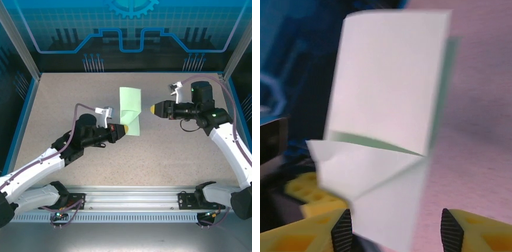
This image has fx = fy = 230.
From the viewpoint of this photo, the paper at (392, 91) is 16.7cm away.
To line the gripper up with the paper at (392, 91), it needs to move 0.2cm left.
